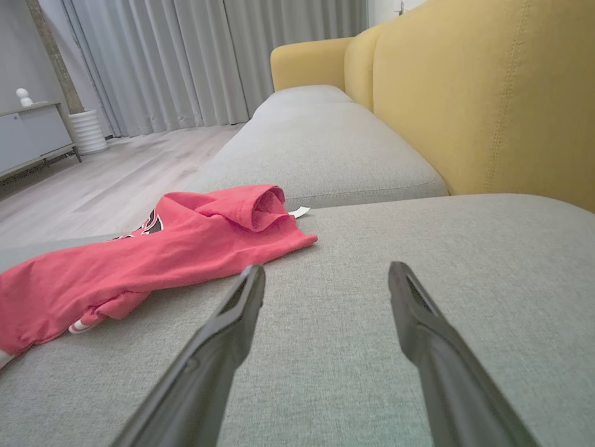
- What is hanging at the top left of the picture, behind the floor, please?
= Grey curtains
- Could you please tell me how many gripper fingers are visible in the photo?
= There are two gripper fingers visible.
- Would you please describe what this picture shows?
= A pinkish-red garment lies on the grey seat of a sofa with a yellow back, with a gripper in the foreground and a room with curtains behind.
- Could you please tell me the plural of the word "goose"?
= Geese
- which is nearer, the yellow backrest near (514, 93) or the point at (97, 42)
= yellow backrest near (514, 93)
- Length of the straight line joining the yellow backrest near (514, 93) and the garment near (173, 255) (cm)? Digits only.
= 51.4
